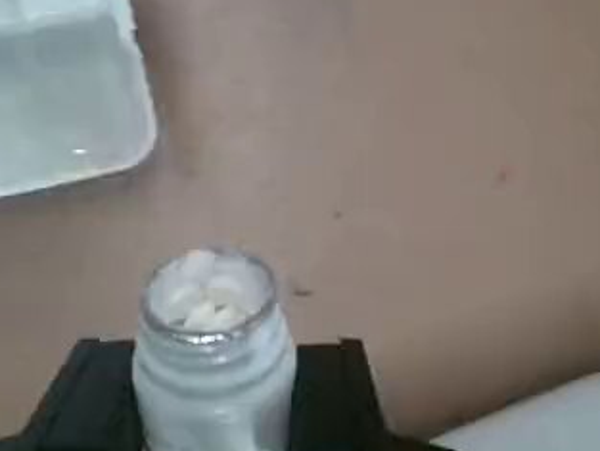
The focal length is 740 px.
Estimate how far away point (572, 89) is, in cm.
32.9
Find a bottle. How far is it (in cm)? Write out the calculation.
Position in the image: (215, 350)
Edges: (137, 398), (290, 398)
Apparent size = 290 - 137 = 153 px
Real size: about 2.5 cm
Distance from the camera = focal length * real size / apparent size = 740 * 2.5 / 153 = 12.1 cm
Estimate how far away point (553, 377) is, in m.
0.371
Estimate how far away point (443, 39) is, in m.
0.307
